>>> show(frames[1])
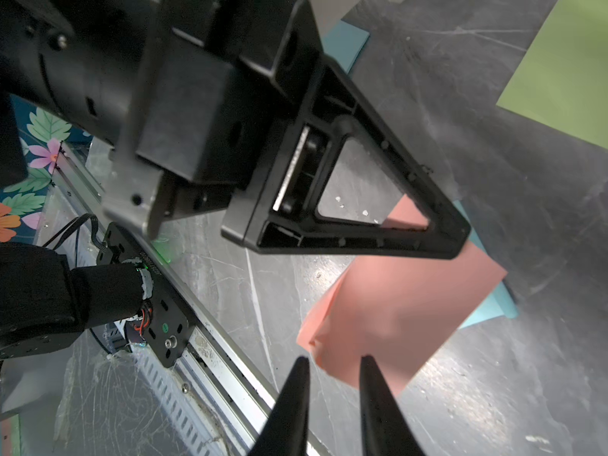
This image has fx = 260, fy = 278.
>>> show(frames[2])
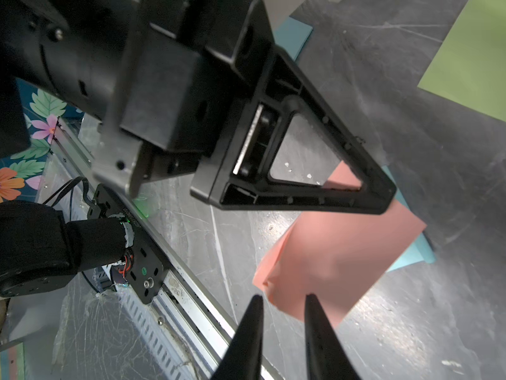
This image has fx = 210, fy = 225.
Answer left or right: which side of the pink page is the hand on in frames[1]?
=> left
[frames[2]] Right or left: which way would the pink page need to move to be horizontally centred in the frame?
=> left
